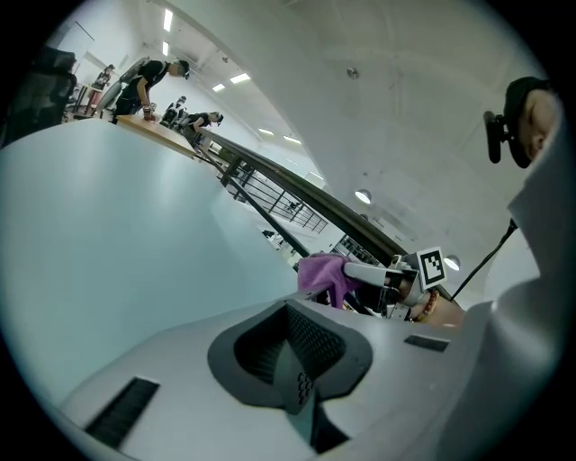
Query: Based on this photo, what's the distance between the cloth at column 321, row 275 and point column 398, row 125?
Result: 353 cm
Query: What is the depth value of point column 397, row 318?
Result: 17 cm
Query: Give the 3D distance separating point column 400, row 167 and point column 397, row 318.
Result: 415 cm
